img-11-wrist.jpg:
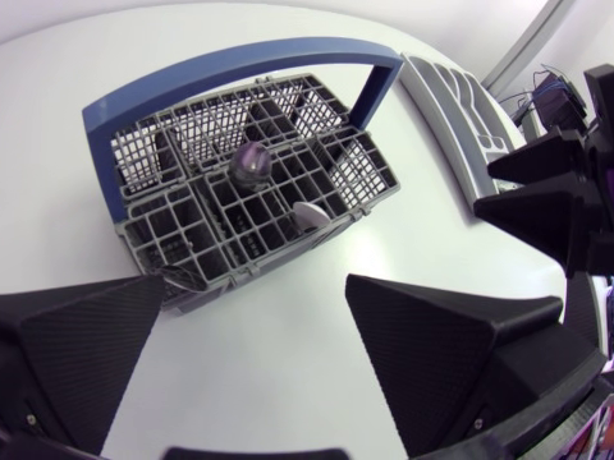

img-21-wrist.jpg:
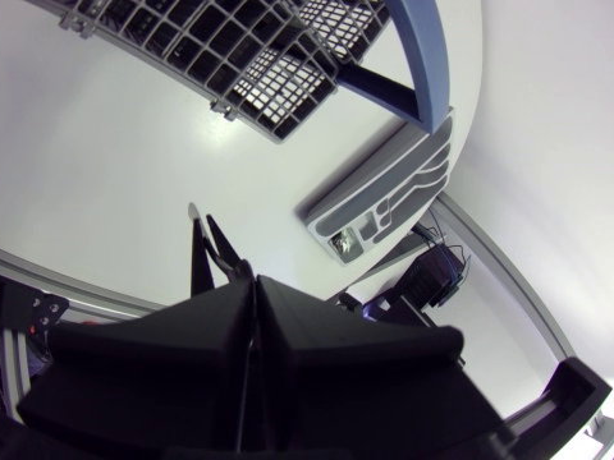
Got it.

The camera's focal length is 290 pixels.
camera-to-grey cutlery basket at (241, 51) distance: 14 cm.
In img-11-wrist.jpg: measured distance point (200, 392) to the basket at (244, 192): 20 cm.
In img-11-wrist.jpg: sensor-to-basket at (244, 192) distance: 19 cm.
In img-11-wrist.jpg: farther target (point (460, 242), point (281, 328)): Point (460, 242).
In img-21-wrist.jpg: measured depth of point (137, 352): 3 cm.
